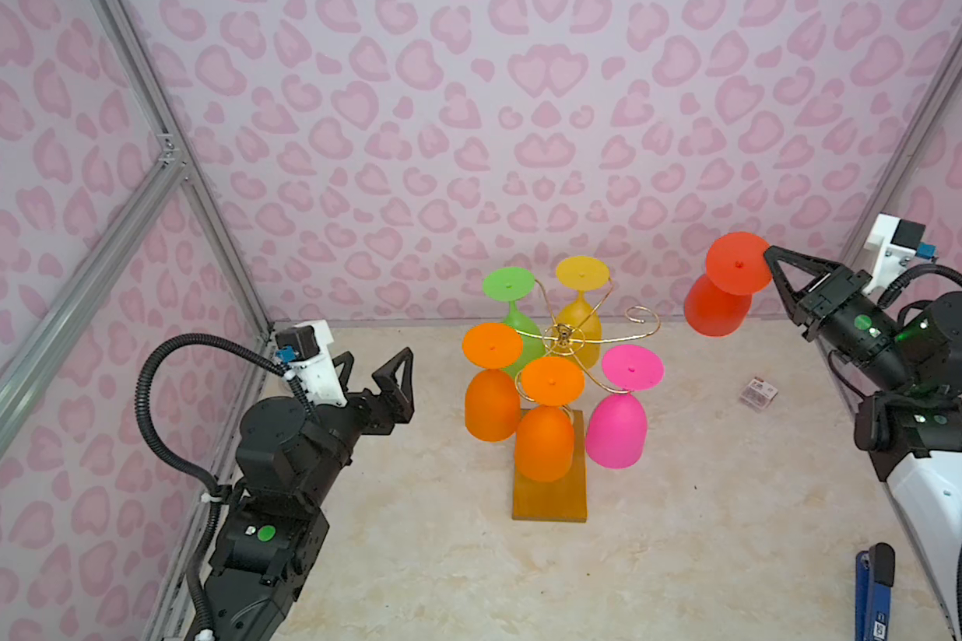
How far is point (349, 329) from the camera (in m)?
1.228
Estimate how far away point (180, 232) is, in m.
0.989
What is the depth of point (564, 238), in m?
1.108
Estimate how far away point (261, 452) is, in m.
0.492
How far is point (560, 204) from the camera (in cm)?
105.7
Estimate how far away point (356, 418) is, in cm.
61.8
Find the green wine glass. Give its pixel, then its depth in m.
(512, 285), 0.823 m
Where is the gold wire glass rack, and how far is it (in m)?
(532, 501), 0.947 m
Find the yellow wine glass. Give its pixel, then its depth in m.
(576, 327), 0.787 m
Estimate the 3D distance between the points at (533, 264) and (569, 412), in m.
0.391
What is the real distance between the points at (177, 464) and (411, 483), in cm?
52.1
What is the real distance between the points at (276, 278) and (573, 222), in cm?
60.3
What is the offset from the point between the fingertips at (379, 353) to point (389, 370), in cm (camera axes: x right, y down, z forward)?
2.9, 2.1, -8.2
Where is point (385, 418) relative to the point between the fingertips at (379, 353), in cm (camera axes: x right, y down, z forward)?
2.1, 7.3, -6.4
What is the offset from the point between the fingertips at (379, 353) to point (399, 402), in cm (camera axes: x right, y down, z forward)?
3.9, 5.5, -7.5
